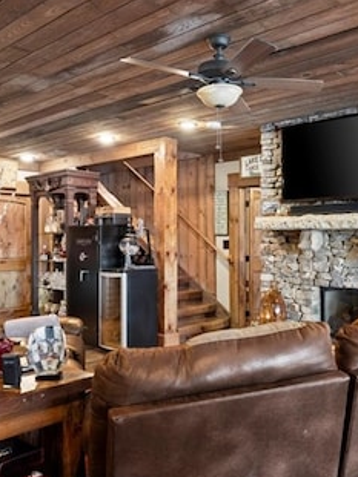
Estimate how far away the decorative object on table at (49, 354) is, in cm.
203.5
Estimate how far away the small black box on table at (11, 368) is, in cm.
193.6
